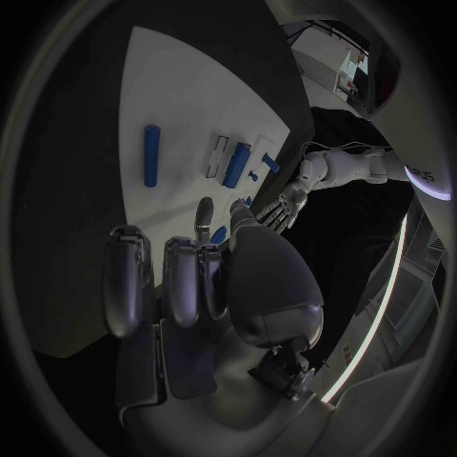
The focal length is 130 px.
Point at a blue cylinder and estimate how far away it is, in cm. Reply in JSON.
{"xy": [151, 132], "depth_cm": 9.0}
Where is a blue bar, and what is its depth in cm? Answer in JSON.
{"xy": [240, 157], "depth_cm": 18.3}
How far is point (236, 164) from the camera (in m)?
0.19
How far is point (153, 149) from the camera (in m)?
0.10
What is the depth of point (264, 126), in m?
0.21
